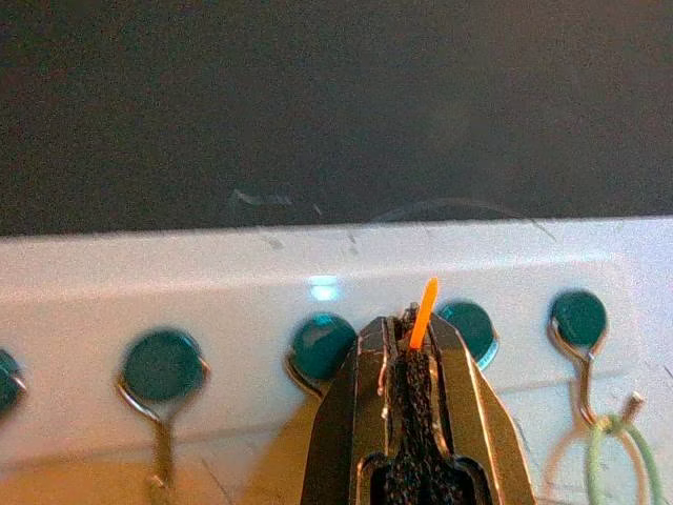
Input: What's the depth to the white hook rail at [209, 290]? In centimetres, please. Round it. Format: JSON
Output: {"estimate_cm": 11}
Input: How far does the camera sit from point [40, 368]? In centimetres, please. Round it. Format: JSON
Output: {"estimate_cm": 10}
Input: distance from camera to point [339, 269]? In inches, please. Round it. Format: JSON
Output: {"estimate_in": 5}
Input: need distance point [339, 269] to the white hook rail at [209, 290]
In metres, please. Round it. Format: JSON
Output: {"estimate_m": 0.04}
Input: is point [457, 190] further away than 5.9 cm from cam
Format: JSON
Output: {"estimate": true}
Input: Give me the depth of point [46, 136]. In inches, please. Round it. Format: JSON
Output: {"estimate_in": 5}
